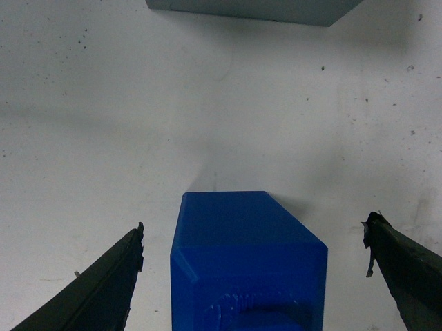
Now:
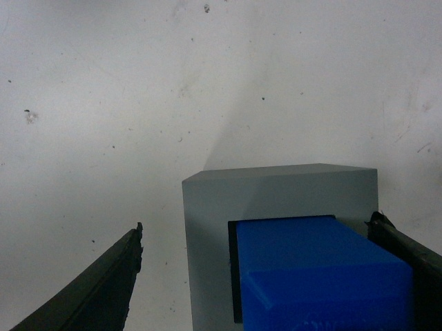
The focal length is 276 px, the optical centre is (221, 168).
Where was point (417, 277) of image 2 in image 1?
on the gripper
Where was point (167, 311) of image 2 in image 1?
[81, 41]
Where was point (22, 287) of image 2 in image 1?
out of view
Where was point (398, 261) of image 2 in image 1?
on the gripper
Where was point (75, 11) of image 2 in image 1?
out of view
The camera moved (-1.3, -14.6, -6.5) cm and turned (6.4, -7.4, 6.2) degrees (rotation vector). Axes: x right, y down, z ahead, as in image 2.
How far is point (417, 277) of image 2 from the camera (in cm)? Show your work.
Match in image 1: it moves with the camera, so can't triangulate
Depth ≈ 7.8 cm
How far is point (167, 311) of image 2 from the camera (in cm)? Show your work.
Match in image 1: (81, 41)
Lens distortion: small
Corrected for the turn = (81, 41) rotated by (-6.4, 7.4, -6.2) degrees = (118, 95)
Parallax in y = 95 − 311 = -216 px
Pixels from centre = 95 − 168 = -73 px
Depth = (focal length × move down − pixels from centre × move ahead) ÷ parallax = (276 × (-14.6) − (-73) × (-6.5)) ÷ (-216) = (-4029.6 − 474.5) ÷ (-216) = -4504.1 ÷ (-216) = 20.9 cm
